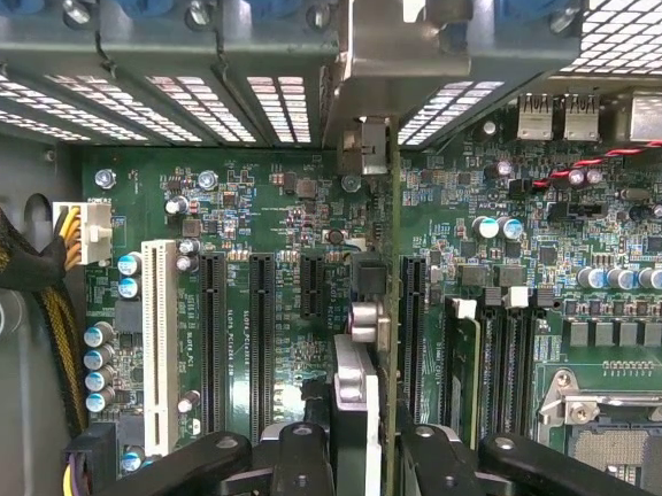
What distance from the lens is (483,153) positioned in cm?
18.6

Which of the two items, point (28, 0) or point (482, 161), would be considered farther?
point (482, 161)

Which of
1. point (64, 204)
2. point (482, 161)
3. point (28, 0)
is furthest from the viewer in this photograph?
point (482, 161)

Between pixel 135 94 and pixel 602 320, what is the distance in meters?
0.192

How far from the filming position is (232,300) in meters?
0.188

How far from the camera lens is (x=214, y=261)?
18.1cm

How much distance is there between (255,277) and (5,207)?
0.295 ft

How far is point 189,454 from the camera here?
91 mm

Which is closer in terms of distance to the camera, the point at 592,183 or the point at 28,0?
the point at 28,0

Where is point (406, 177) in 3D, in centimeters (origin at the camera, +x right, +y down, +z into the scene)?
(3.1, -2.9, 18.6)

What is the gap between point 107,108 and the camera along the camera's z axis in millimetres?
119

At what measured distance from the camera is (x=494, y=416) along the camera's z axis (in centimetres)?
19.1

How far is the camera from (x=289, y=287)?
18.8 cm

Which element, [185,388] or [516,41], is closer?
[516,41]

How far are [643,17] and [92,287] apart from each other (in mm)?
204

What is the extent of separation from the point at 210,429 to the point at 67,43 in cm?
15.9

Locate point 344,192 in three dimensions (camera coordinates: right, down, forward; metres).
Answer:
(0.005, -0.023, 0.186)

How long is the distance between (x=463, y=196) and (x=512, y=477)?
0.118 meters

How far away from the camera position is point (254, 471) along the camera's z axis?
0.094 meters

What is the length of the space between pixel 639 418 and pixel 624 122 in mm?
126

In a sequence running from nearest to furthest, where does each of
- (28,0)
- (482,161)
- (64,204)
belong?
(28,0) → (64,204) → (482,161)

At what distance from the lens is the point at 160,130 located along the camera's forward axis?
15.0 centimetres

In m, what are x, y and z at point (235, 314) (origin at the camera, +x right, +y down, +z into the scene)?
(-0.040, 0.027, 0.188)
